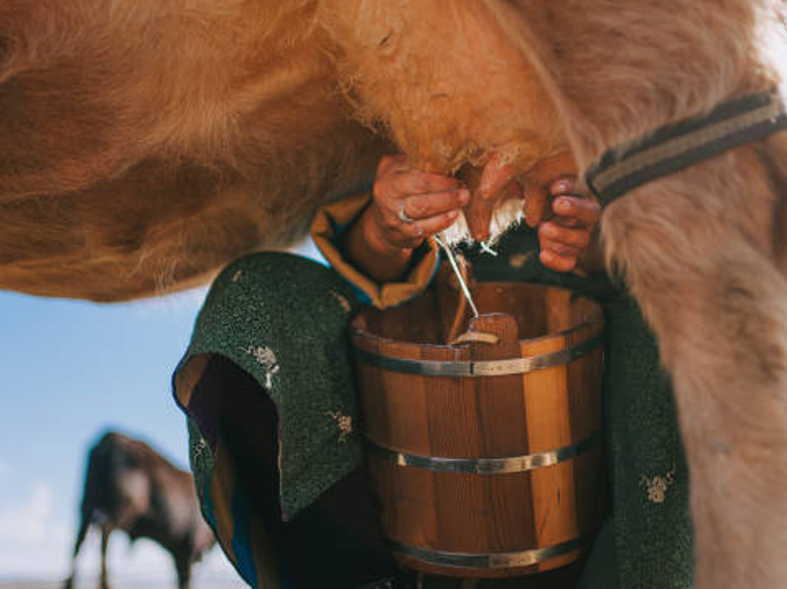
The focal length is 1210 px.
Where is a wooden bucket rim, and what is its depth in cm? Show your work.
Location: (483, 367)
Edges: (361, 357), (598, 341)
Apparent size = sqrt((598 - 361)^2 + (357 - 341)^2) = 238 px
True size: about 23.6 cm
Depth = focal length * true size / apparent size = 1210 * 23.6 / 238 = 120.0 cm
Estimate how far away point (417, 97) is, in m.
1.244
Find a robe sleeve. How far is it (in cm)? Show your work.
Location: (364, 285)
Edges: (315, 216), (420, 292)
Apparent size = sqrt((420 - 315)^2 + (292 - 216)^2) = 130 px
True size: about 15.1 cm
Depth = focal length * true size / apparent size = 1210 * 15.1 / 130 = 140.5 cm
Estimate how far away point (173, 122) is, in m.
1.324
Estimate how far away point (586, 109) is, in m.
1.095
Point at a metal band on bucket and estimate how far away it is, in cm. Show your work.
Location: (479, 364)
Edges: (361, 361), (598, 346)
Apparent size = sqrt((598 - 361)^2 + (361 - 346)^2) = 237 px
True size: about 23.3 cm
Depth = focal length * true size / apparent size = 1210 * 23.3 / 237 = 119.0 cm
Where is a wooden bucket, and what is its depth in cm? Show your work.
Location: (486, 431)
Edges: (479, 283), (489, 576)
Apparent size = sqrt((489 - 479)^2 + (576 - 283)^2) = 293 px
True size: about 29.5 cm
Depth = focal length * true size / apparent size = 1210 * 29.5 / 293 = 121.8 cm
